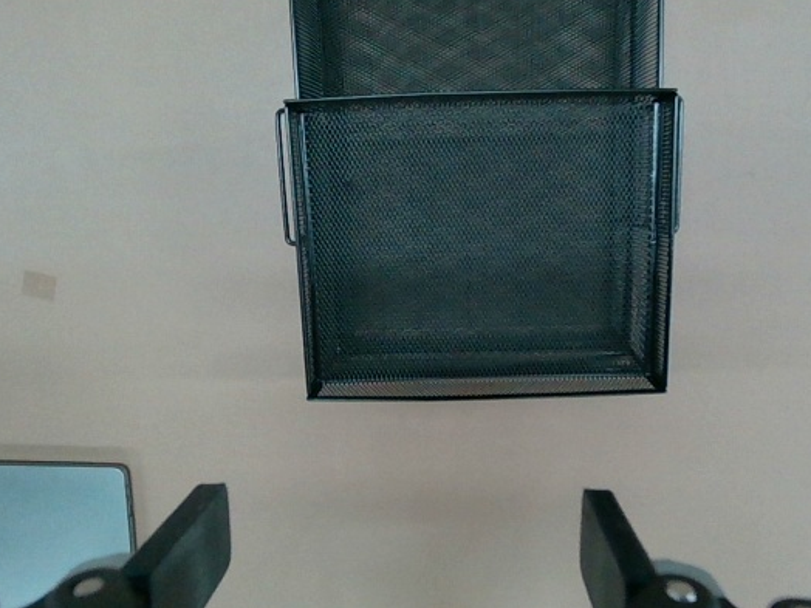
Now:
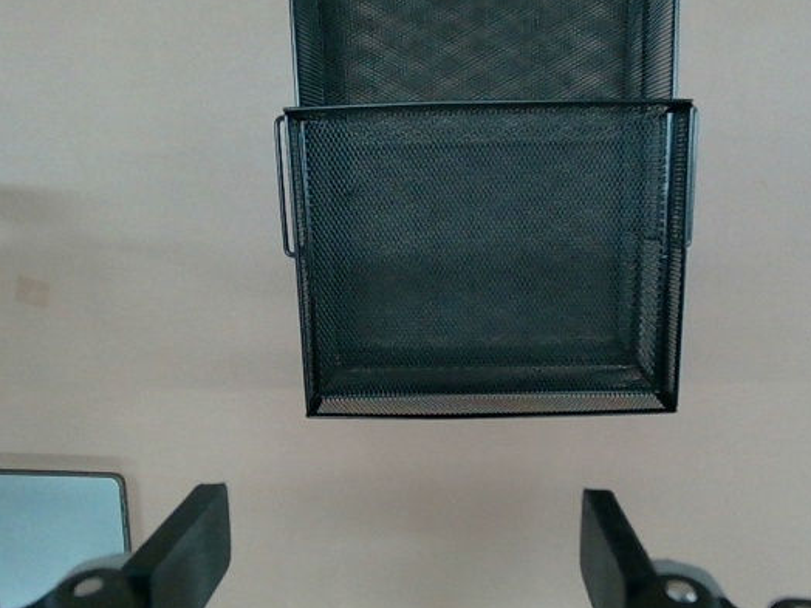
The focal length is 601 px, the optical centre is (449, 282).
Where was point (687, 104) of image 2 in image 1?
[672, 93]
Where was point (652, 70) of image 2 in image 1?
[640, 66]
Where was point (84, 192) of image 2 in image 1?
[90, 187]
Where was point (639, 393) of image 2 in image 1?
[631, 376]
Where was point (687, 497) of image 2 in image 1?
[681, 482]
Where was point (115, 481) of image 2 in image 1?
[120, 471]
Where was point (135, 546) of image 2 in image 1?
[139, 541]
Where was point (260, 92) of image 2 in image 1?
[261, 88]
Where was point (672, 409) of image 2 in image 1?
[662, 389]
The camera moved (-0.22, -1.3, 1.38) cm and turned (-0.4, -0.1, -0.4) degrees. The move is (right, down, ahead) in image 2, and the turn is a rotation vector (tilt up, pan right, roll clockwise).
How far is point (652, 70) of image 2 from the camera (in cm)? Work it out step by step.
In image 1: (640, 66)
Lens distortion: small
With the camera's turn undone = (640, 66) rotated by (0.4, 0.1, 0.4) degrees = (643, 62)
Shift in x = 643 - 652 = -9 px, too small to triangulate
Estimated depth ~ 42.6 cm
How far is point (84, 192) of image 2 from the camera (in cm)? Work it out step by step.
In image 1: (90, 187)
Lens distortion: small
With the camera's turn undone = (90, 187) rotated by (0.4, 0.1, 0.4) degrees = (92, 180)
Shift in y = 180 - 192 = -12 px
Pixels from centre = 180 - 282 = -102 px
Depth = (focal length * move down - pixels from centre * move ahead) / shift = (601 * (-1.3) - (-102) * 1.38) / (-12) = (-781.3 - (-140.76)) / (-12) = -640.54 / (-12) = 53.4 cm
